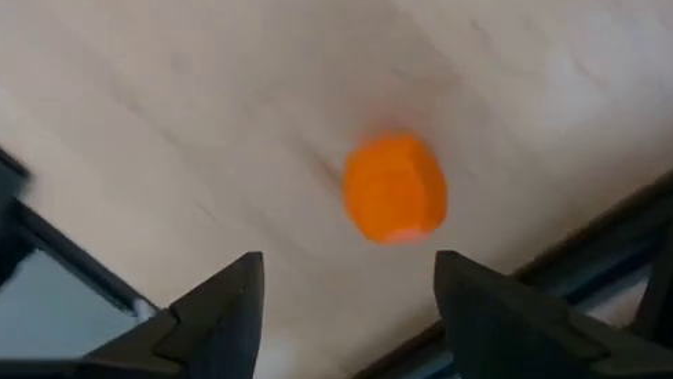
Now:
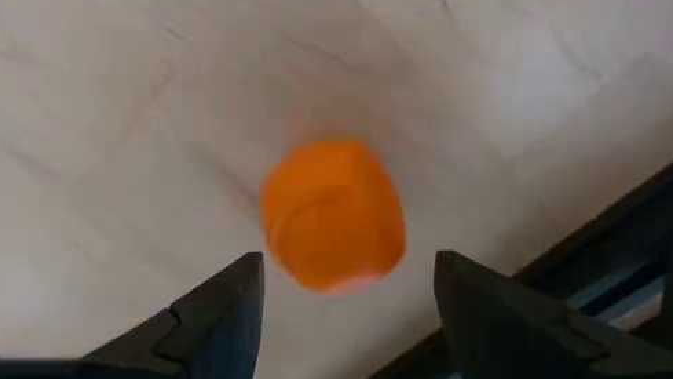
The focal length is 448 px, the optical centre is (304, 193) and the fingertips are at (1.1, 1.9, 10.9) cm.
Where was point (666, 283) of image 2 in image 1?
[653, 270]
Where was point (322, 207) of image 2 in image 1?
[385, 180]
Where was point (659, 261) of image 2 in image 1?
[656, 247]
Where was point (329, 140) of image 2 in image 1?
[392, 134]
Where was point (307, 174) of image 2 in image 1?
[374, 154]
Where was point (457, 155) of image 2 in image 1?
[494, 148]
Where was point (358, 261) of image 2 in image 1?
[409, 222]
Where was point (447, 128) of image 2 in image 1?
[486, 127]
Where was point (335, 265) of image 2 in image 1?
[392, 224]
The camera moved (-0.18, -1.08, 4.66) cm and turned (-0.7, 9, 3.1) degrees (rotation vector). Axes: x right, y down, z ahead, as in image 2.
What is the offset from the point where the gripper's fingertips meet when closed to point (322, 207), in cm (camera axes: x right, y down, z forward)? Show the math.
In image 1: (385, 180)
Lens distortion: small
Corrected for the turn = (385, 180) rotated by (0.7, -9, -3.1) degrees = (313, 172)
Shift in y = 172 − 207 = -35 px
Pixels from centre = 172 − 193 = -21 px
Depth = (focal length × move down − pixels from centre × move ahead) / shift = (448 × (-1.08) − (-21) × 4.66) / (-35) = (-483.84 − (-97.86)) / (-35) = -385.98 / (-35) = 11.0 cm
Right of the camera = (x − centre x) × depth / focal length = (322 − 304) × 11.0 / 448 = 0.4 cm
Down from the camera = (y − centre y) × depth / focal length = (207 − 193) × 11.0 / 448 = 0.3 cm
From the fingertips = (right, down, depth) − fingertips = (0.4, 0.3, 11.0) − (1.1, 1.9, 10.9) = (-0.7, -1.6, 0.1) cm
Is that point where the fingertips would close? maybe
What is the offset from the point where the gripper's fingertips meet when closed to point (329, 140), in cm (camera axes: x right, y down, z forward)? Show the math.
In image 1: (392, 134)
Lens distortion: small
Corrected for the turn = (392, 134) rotated by (0.7, -9, -3.1) degrees = (317, 127)
Shift in y = 127 − 140 = -13 px
Pixels from centre = 127 − 193 = -66 px
Depth = (focal length × move down − pixels from centre × move ahead) / shift = (448 × (-1.08) − (-66) × 4.66) / (-13) = (-483.84 − (-307.56)) / (-13) = -176.28 / (-13) = 13.6 cm
Right of the camera = (x − centre x) × depth / focal length = (329 − 304) × 13.6 / 448 = 0.8 cm
Down from the camera = (y − centre y) × depth / focal length = (140 − 193) × 13.6 / 448 = -1.6 cm
From the fingertips = (right, down, depth) − fingertips = (0.8, -1.6, 13.6) − (1.1, 1.9, 10.9) = (-0.3, -3.5, 2.7) cm
Is that point where the fingertips would close? no
